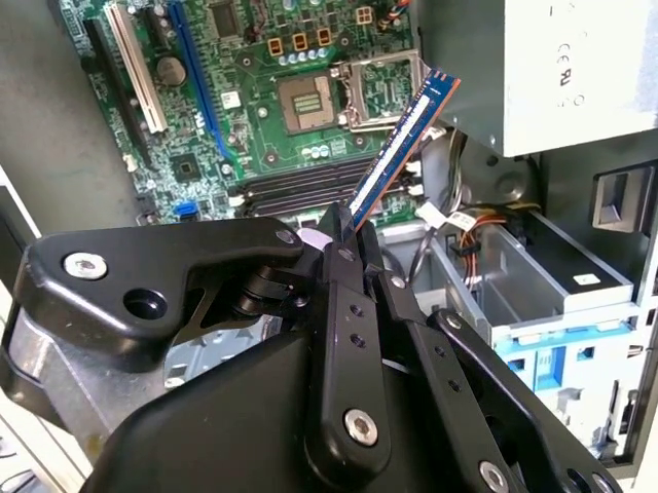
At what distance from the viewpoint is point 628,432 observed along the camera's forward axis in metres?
0.291

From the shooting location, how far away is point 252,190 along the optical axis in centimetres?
34.5

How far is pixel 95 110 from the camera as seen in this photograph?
311 mm

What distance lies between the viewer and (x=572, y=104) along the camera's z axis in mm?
192

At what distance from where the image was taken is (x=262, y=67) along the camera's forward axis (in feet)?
1.010

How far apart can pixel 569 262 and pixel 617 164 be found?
68mm

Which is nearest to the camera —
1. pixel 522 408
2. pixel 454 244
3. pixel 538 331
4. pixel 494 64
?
pixel 522 408

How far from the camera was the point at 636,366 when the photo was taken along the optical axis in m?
0.260

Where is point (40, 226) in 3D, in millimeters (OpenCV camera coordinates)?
(-169, -11, 237)

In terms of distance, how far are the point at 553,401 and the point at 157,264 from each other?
29.2cm

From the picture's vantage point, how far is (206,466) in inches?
2.22

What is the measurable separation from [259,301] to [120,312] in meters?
0.045

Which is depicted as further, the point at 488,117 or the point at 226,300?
the point at 488,117

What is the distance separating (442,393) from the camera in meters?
0.082

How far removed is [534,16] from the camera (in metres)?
0.175

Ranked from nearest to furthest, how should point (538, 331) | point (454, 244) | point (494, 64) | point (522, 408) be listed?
1. point (522, 408)
2. point (494, 64)
3. point (538, 331)
4. point (454, 244)

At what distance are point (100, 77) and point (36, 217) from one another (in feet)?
0.433

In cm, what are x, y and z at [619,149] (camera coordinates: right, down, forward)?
(17.6, -5.8, 24.3)

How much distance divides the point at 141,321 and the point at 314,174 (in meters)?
0.284

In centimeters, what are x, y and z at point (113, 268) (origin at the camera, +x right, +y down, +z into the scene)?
(-3.9, 0.4, 7.4)

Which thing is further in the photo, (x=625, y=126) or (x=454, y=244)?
(x=454, y=244)

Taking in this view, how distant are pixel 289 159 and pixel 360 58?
96 mm
